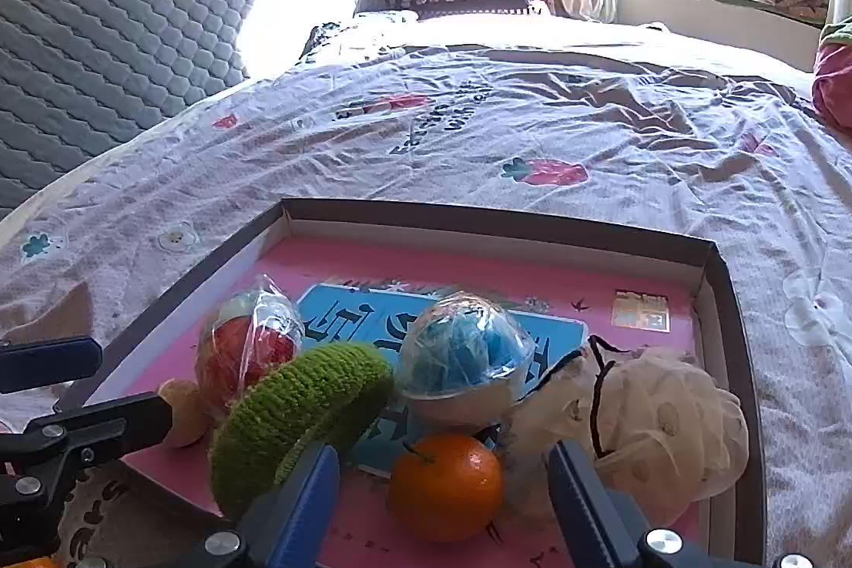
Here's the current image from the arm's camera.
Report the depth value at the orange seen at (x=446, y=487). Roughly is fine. around 14 centimetres
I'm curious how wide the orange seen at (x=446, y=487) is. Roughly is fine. around 4 centimetres
